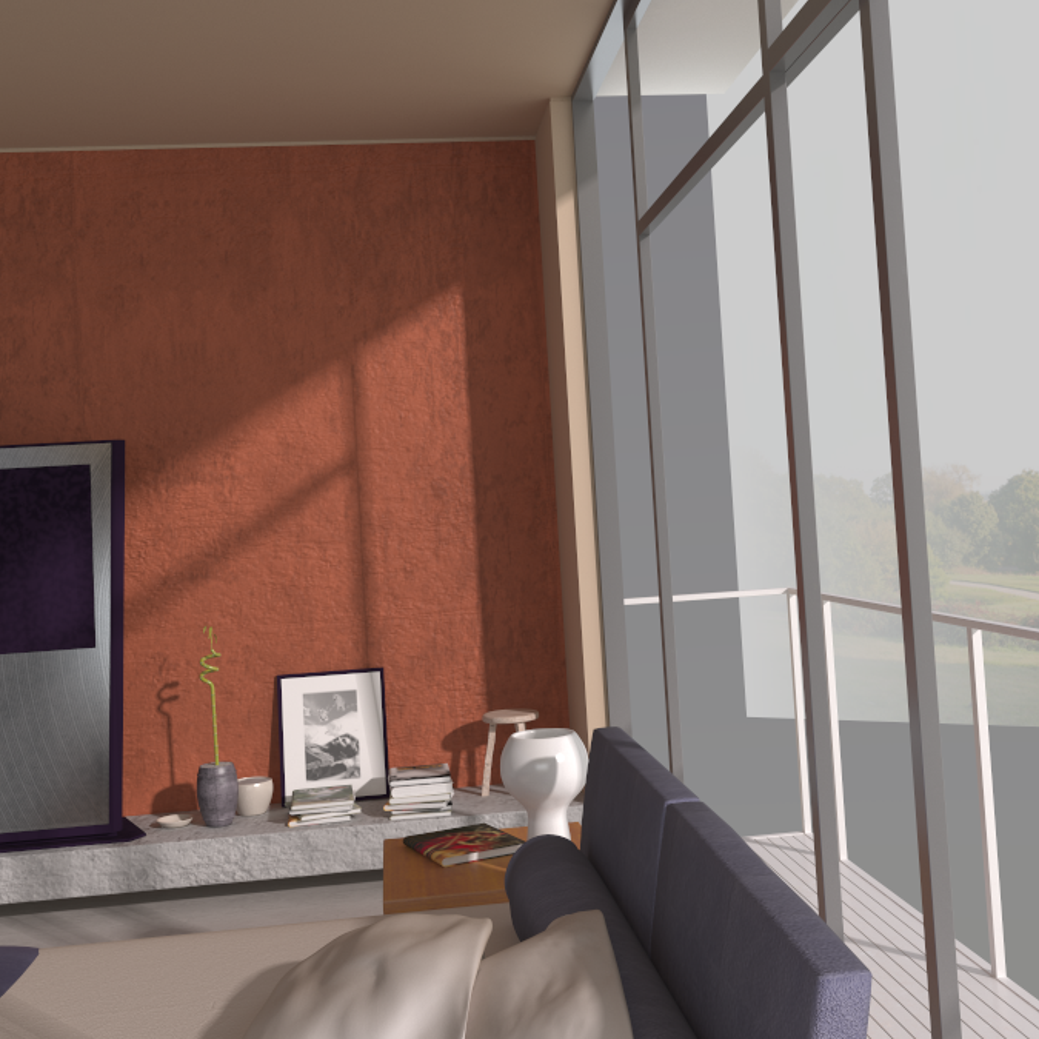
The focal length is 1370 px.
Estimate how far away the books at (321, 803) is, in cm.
557.6
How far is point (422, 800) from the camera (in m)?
5.575
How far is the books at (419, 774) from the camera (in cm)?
561.7
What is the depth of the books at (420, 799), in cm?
560.8
